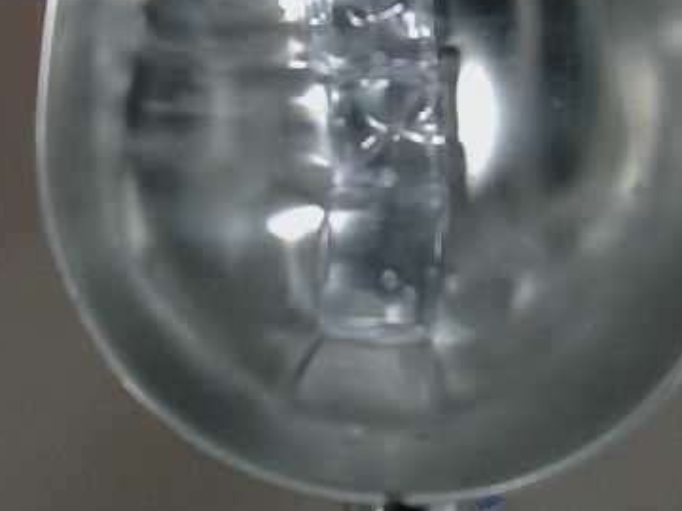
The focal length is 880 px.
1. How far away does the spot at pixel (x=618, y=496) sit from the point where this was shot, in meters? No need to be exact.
Its depth is about 0.39 meters.
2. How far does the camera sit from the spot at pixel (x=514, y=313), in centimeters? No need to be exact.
It's 12 centimeters away.
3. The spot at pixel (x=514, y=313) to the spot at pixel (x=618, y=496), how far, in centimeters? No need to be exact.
That's roughly 30 centimeters.
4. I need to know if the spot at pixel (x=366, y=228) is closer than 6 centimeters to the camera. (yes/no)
no
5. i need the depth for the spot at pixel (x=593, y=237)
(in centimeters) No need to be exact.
Somewhere near 13 centimeters.
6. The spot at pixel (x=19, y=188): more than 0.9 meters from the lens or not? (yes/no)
no
